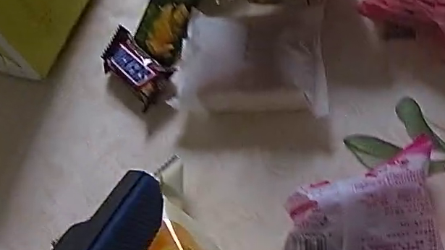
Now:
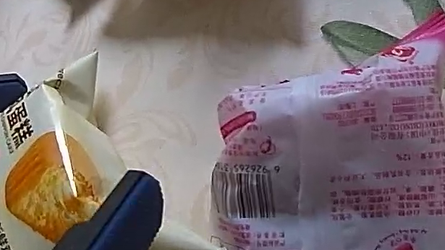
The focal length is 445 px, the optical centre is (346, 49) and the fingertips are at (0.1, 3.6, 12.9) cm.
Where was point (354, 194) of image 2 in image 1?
[375, 247]
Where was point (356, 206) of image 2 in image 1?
out of view
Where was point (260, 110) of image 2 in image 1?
[320, 200]
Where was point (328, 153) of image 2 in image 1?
[359, 223]
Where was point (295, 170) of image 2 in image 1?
[340, 234]
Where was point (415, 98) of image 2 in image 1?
[410, 189]
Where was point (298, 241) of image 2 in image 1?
out of view
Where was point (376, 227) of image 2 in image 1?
out of view
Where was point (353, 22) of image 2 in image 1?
[365, 134]
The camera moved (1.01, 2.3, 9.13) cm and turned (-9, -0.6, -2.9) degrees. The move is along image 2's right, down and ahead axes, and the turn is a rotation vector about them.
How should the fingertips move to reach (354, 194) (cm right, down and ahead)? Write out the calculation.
In image 1: (375, 247)
Lens distortion: too large to triangulate
Depth ≈ 13.3 cm
Right of the camera ≈ 0.2 cm
Down from the camera ≈ 4.5 cm
Offset = (right, down, depth) - fingertips = (0.2, 4.5, 13.3) - (0.1, 3.6, 12.9) = (0.1, 0.9, 0.4) cm
Between the fingers? yes
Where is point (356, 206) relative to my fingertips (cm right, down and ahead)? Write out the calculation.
In image 1: out of view, so can't triangulate
Depth ≈ 13.2 cm
Right of the camera ≈ 0.3 cm
Down from the camera ≈ 4.9 cm
Offset = (right, down, depth) - fingertips = (0.3, 4.9, 13.2) - (0.1, 3.6, 12.9) = (0.2, 1.3, 0.3) cm
Between the fingers? maybe
